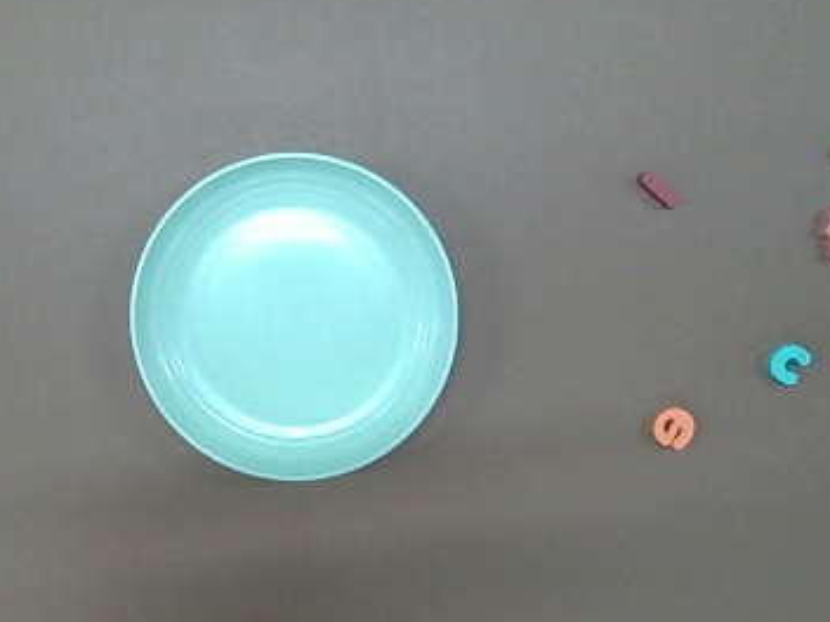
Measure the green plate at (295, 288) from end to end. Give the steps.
Actual span ≈ 19.6 cm
Edge pixels: (130, 316), (456, 316)
Span in pixels = 456 - 130 = 326 px
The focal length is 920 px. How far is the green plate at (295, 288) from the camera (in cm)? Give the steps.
Distance = focal length × actual span / span in pixels = 920 × 19.6 / 326 = 55.3 cm
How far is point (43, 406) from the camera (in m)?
0.585
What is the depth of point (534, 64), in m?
0.550
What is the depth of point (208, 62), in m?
0.554
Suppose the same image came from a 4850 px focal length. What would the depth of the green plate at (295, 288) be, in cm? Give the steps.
Distance = focal length × actual span / span in pixels = 4850 × 19.6 / 326 = 291.6 cm
